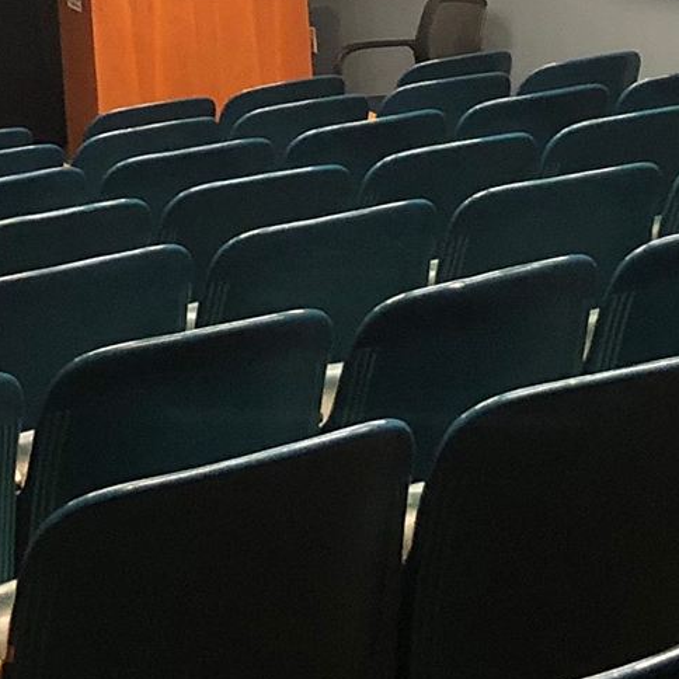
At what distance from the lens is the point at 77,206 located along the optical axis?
5.48 metres

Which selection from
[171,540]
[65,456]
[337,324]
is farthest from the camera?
[337,324]

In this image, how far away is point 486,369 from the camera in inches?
138

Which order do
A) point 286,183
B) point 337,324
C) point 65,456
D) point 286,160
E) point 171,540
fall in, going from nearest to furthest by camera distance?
point 171,540 < point 65,456 < point 337,324 < point 286,183 < point 286,160

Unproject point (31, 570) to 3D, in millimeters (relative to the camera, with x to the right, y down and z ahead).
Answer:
(-321, 240, 2306)

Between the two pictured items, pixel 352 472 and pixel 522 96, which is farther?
pixel 522 96

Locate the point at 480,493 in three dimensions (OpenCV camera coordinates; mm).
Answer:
(164, 178, 2549)

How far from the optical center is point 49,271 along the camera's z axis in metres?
4.02

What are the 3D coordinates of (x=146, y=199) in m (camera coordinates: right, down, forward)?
(-0.54, -0.39, 6.13)

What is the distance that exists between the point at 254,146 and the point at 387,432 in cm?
385

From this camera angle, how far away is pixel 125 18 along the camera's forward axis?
380 inches

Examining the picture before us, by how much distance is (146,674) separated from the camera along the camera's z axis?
2.39 meters

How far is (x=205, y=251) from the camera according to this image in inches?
209

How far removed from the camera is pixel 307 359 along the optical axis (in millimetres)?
3216

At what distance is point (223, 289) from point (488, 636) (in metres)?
1.75

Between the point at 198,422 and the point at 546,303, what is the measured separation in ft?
2.20

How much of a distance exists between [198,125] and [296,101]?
77cm

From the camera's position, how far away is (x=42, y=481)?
3134 mm

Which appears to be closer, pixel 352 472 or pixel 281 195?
pixel 352 472

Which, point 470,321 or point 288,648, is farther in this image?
point 470,321

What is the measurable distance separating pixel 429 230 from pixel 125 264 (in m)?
0.74

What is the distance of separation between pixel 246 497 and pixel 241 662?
21 centimetres

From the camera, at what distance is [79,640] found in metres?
2.35
